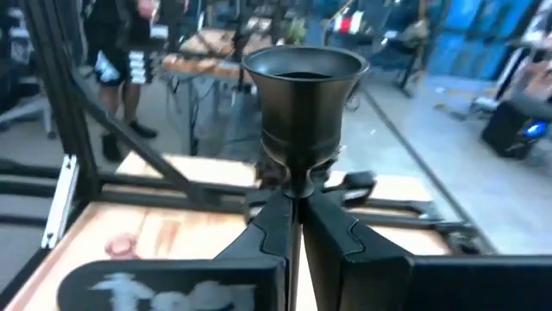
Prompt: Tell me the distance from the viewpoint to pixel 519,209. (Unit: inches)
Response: 83.9

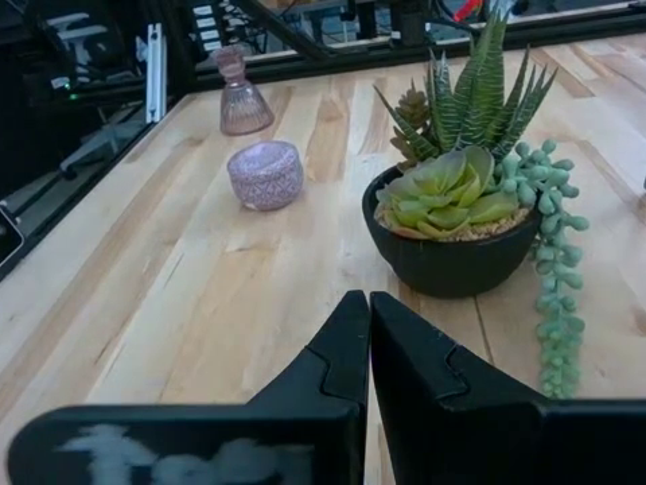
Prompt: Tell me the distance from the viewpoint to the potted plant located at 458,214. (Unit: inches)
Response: 8.5

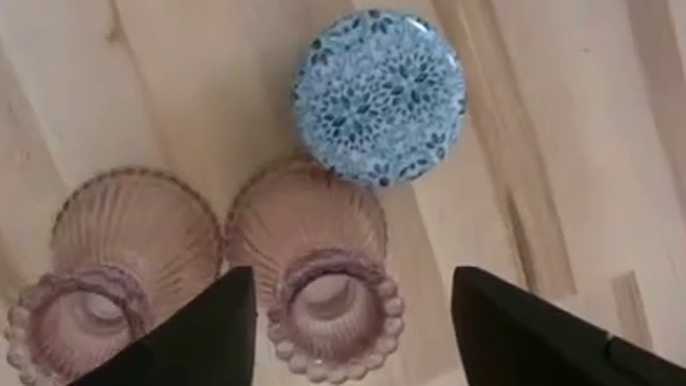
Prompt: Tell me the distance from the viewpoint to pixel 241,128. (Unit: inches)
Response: 9.2

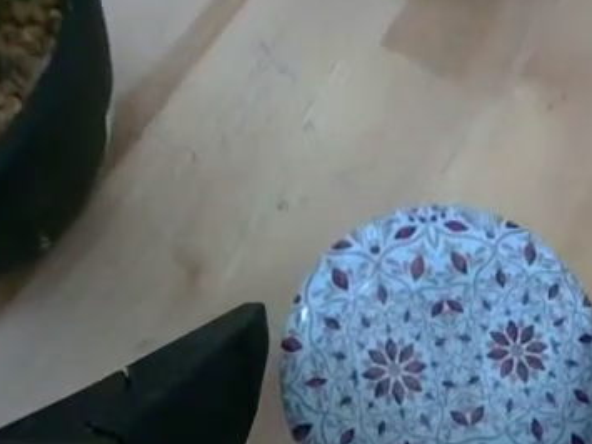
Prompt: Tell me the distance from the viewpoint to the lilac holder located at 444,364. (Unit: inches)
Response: 3.9

